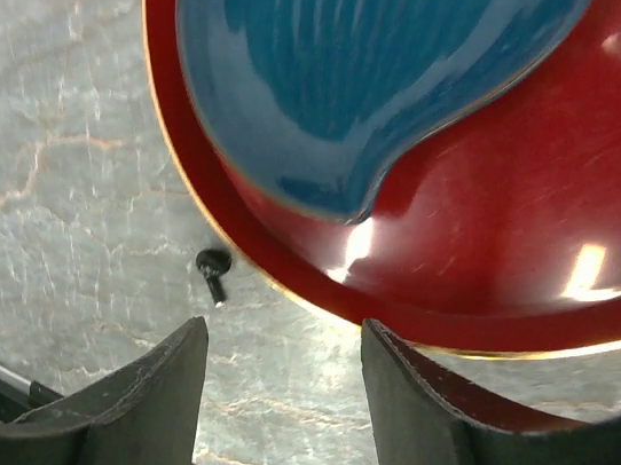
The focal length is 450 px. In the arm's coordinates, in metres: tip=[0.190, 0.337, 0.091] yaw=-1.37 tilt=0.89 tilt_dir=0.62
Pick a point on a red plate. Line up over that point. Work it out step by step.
Red plate: at (510, 238)
Where the gripper would land: (340, 304)
Error right in the image ≈ 0.066 m
Error up in the image ≈ 0.028 m
Image right, in the arm's axes = (cos(yaw), sin(yaw)) = (cos(-1.37), sin(-1.37)) = (0.199, -0.980)
Image up, in the arm's axes = (-sin(yaw), cos(yaw)) = (0.980, 0.199)
Move = error right × image right + error up × image up = 0.066 × (0.199, -0.980) + 0.028 × (0.980, 0.199) = (0.041, -0.059) m
New position = tip + move = (0.190, 0.337) + (0.041, -0.059) = (0.231, 0.278) m
Length of the move = √(0.041² + (-0.059)²) = 0.072 m
Lined up before the move (within 0.02 m)? 0.072 ≥ 0.02, so no
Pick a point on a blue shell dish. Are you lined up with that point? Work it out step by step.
Blue shell dish: at (316, 86)
Where the gripper would land: (340, 304)
Error right in the image ≈ -0.007 m
Error up in the image ≈ 0.092 m
Image right, in the arm's axes = (cos(yaw), sin(yaw)) = (cos(-1.37), sin(-1.37)) = (0.199, -0.980)
Image up, in the arm's axes = (-sin(yaw), cos(yaw)) = (0.980, 0.199)
Move = error right × image right + error up × image up = -0.007 × (0.199, -0.980) + 0.092 × (0.980, 0.199) = (0.089, 0.025) m
New position = tip + move = (0.190, 0.337) + (0.089, 0.025) = (0.279, 0.362) m
Length of the move = √(0.089² + 0.025²) = 0.092 m
Lined up (within 0.02 m)? 0.092 ≥ 0.02, so no
